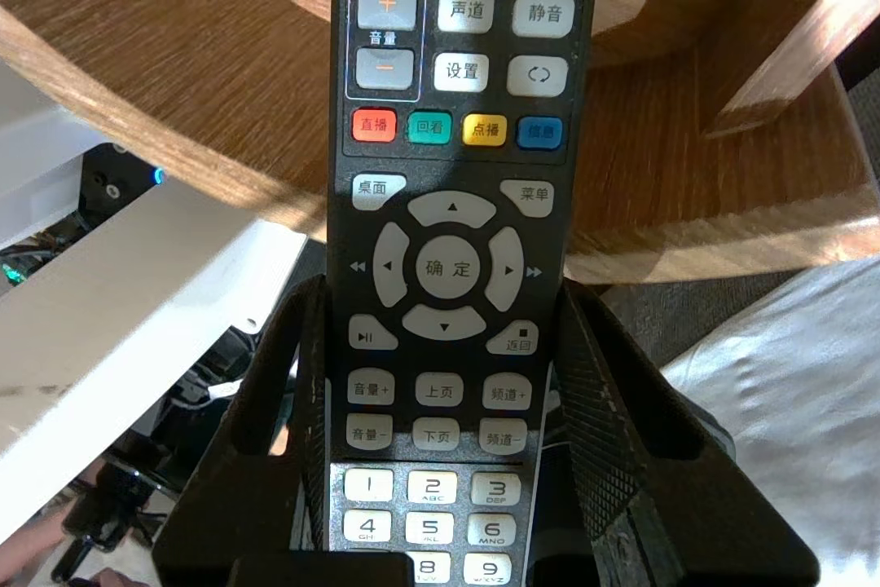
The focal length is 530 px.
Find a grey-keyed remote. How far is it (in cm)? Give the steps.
Location: (449, 163)
Edges: (326, 284), (556, 295)
Size in pixels = √((556 − 326)² + (295 − 284)²) = 230 px
True size ≈ 4.5 cm
Depth = focal length × true size / size in pixels = 530 × 4.5 / 230 = 10.4 cm
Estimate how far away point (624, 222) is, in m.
0.14
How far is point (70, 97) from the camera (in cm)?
17.2
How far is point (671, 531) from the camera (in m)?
0.06
